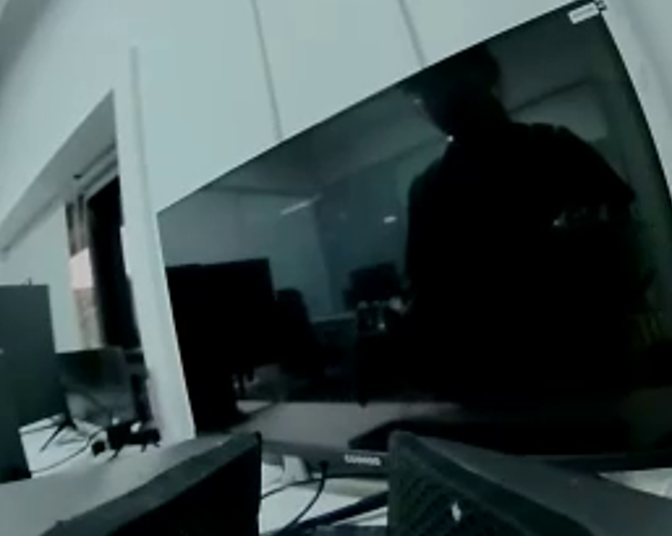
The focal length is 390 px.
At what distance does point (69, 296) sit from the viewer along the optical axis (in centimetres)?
171.3

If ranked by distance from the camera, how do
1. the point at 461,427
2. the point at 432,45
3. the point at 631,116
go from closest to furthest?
the point at 631,116
the point at 461,427
the point at 432,45

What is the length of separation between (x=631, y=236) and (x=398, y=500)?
258 mm

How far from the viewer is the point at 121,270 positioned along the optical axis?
153.6 centimetres

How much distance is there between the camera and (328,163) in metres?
0.39

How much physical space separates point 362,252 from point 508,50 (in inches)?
8.70

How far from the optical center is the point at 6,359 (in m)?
0.69

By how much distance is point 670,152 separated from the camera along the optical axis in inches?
14.35

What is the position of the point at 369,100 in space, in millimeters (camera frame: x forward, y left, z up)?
(361, -34, 161)

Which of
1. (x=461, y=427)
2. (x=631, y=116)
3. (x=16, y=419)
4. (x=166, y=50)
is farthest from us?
(x=166, y=50)

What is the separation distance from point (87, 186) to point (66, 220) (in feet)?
0.81

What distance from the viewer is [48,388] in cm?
80.8

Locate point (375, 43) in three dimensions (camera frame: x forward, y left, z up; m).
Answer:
(0.616, -0.071, 0.384)

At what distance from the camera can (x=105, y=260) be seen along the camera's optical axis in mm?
1616

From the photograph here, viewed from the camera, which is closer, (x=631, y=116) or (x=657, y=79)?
(x=631, y=116)

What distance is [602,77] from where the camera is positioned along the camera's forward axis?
0.25 metres

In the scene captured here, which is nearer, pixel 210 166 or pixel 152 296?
pixel 210 166

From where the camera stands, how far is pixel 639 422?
25.2cm

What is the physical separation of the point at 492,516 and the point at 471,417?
286 mm

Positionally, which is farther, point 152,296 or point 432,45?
point 152,296

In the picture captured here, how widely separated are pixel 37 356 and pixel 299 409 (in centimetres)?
74.2

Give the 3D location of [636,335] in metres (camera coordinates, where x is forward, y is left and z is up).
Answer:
(0.252, -0.220, -0.052)

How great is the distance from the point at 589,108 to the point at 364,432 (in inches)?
14.08
